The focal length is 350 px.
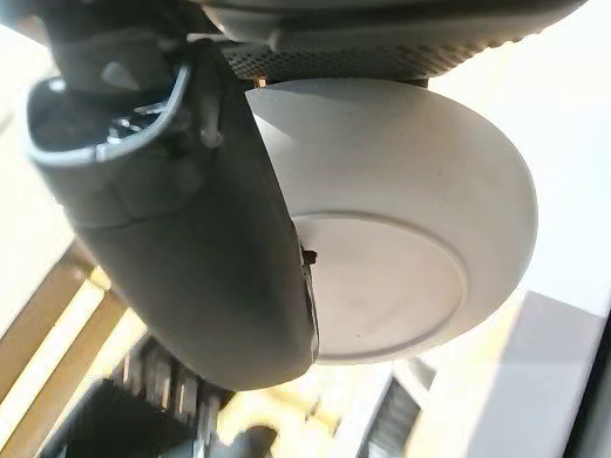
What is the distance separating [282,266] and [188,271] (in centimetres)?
1.9

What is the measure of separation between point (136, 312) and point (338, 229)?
5.5cm

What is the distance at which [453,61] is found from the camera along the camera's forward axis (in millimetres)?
68

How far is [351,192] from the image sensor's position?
97 millimetres

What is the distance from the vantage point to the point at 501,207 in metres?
0.105

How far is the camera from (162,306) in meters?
0.070

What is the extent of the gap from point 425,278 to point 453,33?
0.078 meters

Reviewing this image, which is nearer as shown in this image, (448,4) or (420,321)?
(448,4)

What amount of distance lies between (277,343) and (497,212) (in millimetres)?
75

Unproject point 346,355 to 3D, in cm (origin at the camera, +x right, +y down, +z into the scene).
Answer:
(1.7, 5.4, 15.1)

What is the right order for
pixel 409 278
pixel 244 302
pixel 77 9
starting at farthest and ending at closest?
1. pixel 409 278
2. pixel 244 302
3. pixel 77 9

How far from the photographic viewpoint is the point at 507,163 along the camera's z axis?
0.104m

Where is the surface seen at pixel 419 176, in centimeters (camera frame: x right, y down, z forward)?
(3.1, -1.5, 9.6)

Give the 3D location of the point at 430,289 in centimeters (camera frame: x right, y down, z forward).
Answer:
(4.3, 2.1, 11.9)

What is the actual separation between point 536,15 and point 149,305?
0.082 metres

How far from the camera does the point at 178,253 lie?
62 mm

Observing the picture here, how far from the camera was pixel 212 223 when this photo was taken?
6.1cm

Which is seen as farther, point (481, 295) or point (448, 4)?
point (481, 295)

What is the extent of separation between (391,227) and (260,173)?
0.157ft

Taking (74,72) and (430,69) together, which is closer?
(74,72)

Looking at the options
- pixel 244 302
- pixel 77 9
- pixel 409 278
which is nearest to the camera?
pixel 77 9

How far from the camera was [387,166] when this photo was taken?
0.096 metres

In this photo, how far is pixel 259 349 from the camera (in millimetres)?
82
